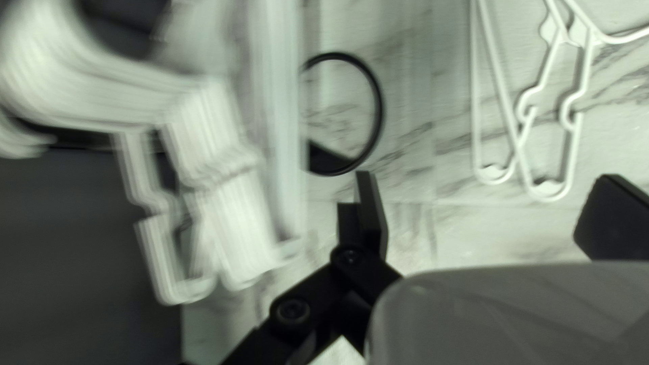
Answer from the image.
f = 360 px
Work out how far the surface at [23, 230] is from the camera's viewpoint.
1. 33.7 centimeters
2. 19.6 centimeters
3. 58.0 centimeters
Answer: 3. 58.0 centimeters
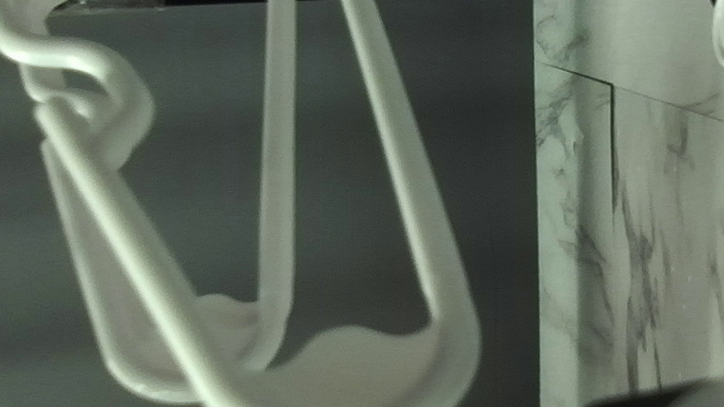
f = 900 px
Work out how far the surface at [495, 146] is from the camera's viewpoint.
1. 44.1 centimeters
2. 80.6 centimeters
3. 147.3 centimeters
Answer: 2. 80.6 centimeters
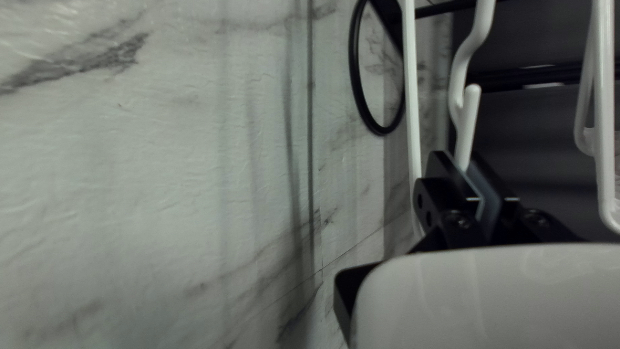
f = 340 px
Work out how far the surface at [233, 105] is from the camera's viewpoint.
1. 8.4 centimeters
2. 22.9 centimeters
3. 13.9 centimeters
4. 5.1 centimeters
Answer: 2. 22.9 centimeters
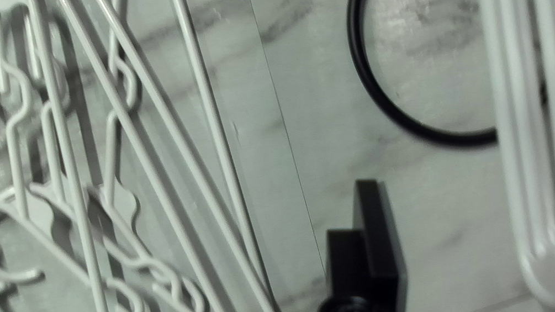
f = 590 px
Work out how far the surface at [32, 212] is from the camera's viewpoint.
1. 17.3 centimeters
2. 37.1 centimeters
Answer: 2. 37.1 centimeters
